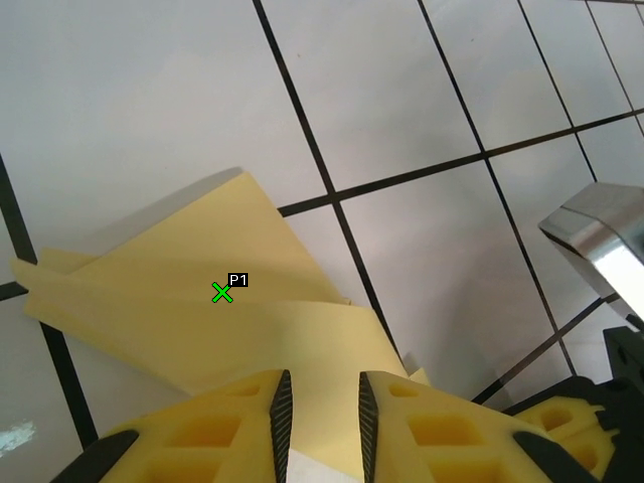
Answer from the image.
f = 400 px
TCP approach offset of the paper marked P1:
3.7 cm.
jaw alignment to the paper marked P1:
3.2 cm to the left; 0.2 cm up.
